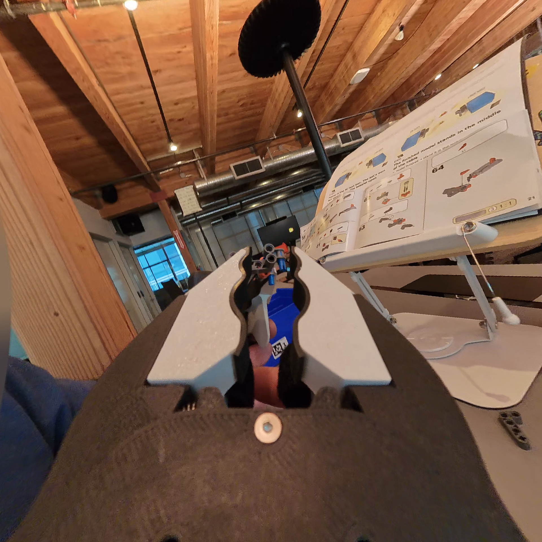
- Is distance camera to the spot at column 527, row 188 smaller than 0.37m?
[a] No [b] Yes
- [b]
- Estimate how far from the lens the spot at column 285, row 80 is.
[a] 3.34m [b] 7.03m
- [a]
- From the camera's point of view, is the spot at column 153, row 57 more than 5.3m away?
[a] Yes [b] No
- [b]
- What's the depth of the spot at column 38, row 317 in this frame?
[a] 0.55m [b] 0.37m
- [a]
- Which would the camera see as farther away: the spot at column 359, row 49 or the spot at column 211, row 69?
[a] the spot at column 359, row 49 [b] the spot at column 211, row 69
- [a]
